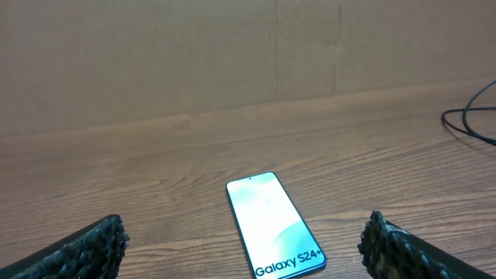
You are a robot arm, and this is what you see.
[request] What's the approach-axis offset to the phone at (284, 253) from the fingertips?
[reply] 0.110 m
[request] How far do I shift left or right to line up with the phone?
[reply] right: 0.038 m
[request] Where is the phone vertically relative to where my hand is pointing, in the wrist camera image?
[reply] down: 0.146 m
